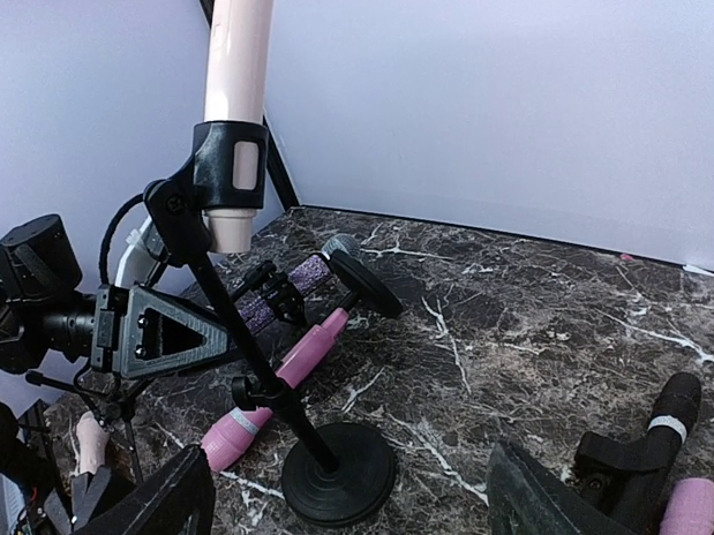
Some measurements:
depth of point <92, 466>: 360 millimetres
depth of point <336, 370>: 460 millimetres
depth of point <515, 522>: 78 millimetres
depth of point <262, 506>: 333 millimetres
